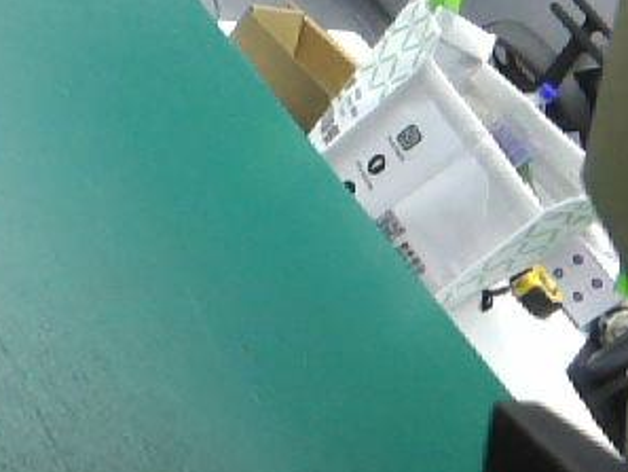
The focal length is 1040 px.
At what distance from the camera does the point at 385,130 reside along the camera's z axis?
1137mm

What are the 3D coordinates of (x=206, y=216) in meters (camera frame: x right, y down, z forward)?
(-0.076, -0.013, 0.734)

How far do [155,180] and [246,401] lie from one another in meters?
0.178

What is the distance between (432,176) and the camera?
3.605 feet

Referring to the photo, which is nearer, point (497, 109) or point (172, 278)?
point (172, 278)

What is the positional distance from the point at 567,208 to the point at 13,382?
0.708 meters

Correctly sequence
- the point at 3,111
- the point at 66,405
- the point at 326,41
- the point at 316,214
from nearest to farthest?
the point at 66,405, the point at 3,111, the point at 316,214, the point at 326,41

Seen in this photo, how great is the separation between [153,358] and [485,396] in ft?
1.228

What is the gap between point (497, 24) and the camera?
175.60 inches

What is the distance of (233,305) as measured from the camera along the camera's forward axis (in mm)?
684

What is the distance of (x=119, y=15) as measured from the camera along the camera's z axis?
0.844 meters

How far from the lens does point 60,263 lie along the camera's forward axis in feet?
1.879

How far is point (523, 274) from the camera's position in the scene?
141.5cm

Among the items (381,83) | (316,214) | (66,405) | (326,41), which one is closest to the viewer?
(66,405)

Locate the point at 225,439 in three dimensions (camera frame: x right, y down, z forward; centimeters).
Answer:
(-4.9, 11.3, 58.1)

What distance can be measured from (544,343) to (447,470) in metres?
0.651

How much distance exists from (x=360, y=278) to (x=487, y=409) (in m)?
0.143

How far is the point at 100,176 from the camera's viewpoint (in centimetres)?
66.2

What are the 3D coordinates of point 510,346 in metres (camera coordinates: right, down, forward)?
(0.226, 0.129, 1.277)

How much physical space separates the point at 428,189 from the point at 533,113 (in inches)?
10.78

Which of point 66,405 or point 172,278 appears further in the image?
point 172,278

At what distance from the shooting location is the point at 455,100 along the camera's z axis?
1.096 m

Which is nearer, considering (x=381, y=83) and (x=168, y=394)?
(x=168, y=394)
